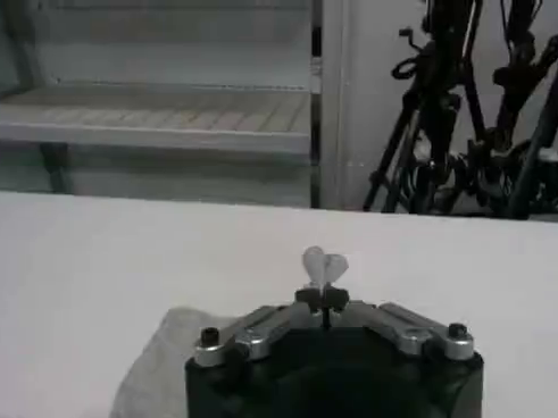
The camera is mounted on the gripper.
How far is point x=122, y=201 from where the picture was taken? 427 mm, roughly.
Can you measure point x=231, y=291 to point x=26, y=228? roughly 233 mm
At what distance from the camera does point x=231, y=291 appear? About 291 mm.
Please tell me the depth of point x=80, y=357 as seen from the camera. 246 mm or so.
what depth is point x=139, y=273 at About 316 mm from the camera.
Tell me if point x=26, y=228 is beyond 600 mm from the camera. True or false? False.
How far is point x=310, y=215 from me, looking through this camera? Roughly 380 mm from the viewpoint.
